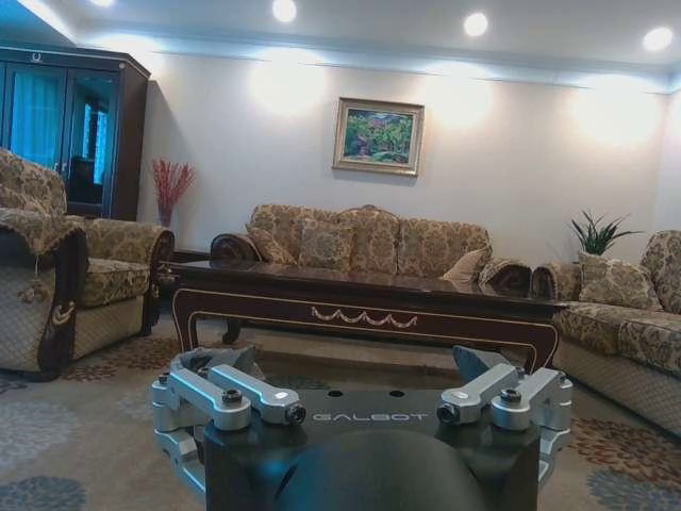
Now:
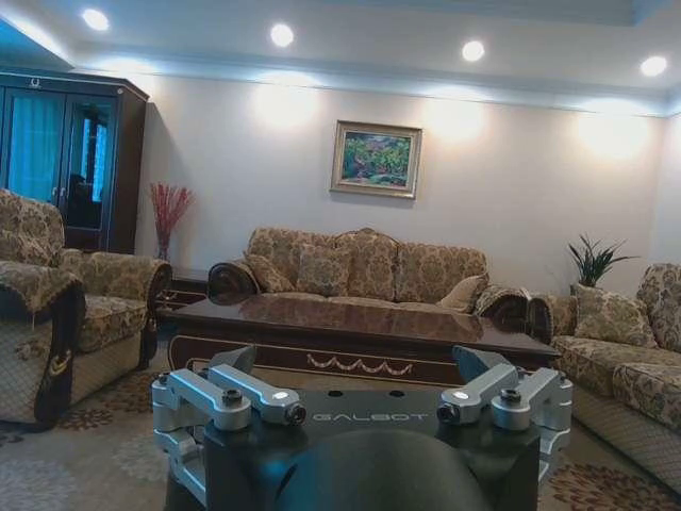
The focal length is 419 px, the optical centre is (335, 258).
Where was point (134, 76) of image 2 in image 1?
[136, 52]
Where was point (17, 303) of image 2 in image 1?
[20, 250]
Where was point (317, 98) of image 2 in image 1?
[319, 75]
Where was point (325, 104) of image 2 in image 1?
[327, 81]
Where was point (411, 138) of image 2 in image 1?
[413, 116]
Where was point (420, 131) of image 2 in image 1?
[423, 108]
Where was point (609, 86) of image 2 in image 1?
[612, 63]
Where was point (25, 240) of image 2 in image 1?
[27, 199]
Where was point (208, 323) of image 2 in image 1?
[211, 275]
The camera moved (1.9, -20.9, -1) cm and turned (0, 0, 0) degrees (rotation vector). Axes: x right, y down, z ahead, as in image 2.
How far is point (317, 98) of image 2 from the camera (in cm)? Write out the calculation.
In image 1: (319, 75)
Lens distortion: small
Without the rotation = (319, 75) rotated by (0, 0, 0) degrees = (319, 75)
Parallax in y = 75 - 98 = -23 px
Pixels from centre = 75 - 258 = -183 px
Depth = (focal length × move down - pixels from centre × move ahead) / parallax = (419 × (-20.9) - (-183) × (-1)) / (-23) = (-8757.1 - 183) / (-23) = -8940.1 / (-23) = 388.7 cm
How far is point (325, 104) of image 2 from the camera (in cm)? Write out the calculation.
In image 1: (327, 81)
Lens distortion: small
Without the rotation = (327, 81) rotated by (0, 0, 0) degrees = (327, 81)
Parallax in y = 81 - 104 = -23 px
Pixels from centre = 81 - 258 = -177 px
Depth = (focal length × move down - pixels from centre × move ahead) / parallax = (419 × (-20.9) - (-177) × (-1)) / (-23) = (-8757.1 - 177) / (-23) = -8934.1 / (-23) = 388.4 cm
